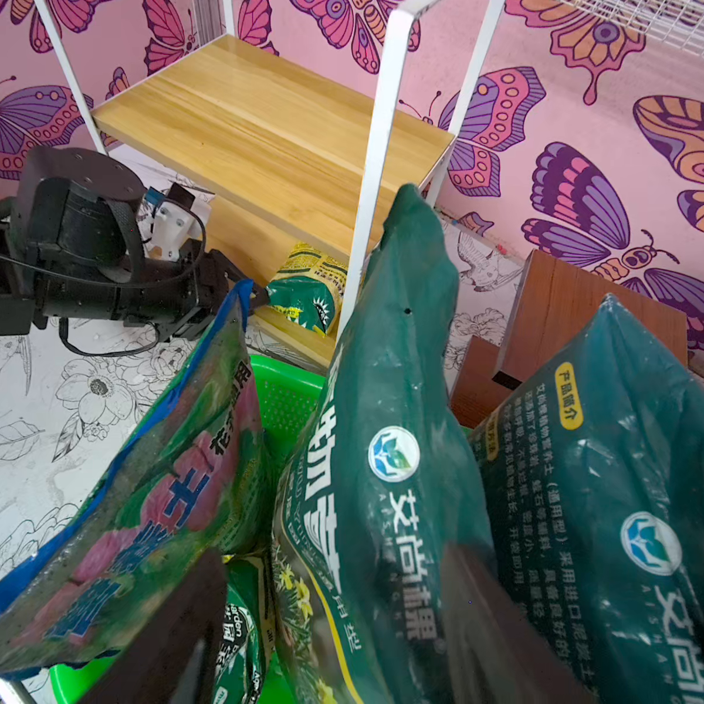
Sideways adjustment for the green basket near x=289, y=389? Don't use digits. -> forty-nine millimetres left
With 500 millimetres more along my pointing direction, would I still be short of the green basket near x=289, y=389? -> no
